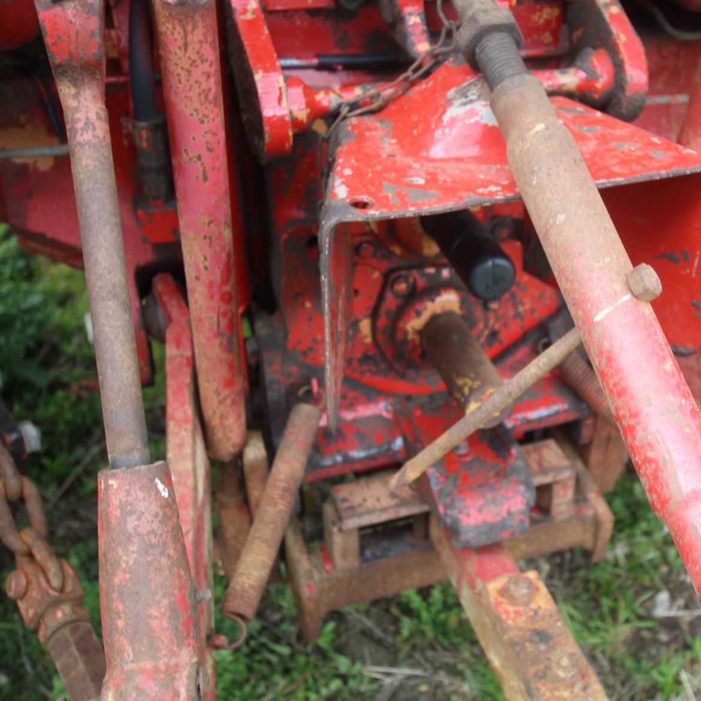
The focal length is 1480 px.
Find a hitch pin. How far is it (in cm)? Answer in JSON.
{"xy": [517, 386], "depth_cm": 101.8}
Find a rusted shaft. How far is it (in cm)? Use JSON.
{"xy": [613, 314], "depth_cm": 95.4}
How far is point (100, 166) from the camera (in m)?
1.015
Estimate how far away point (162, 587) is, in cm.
96.3
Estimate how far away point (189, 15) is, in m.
1.055
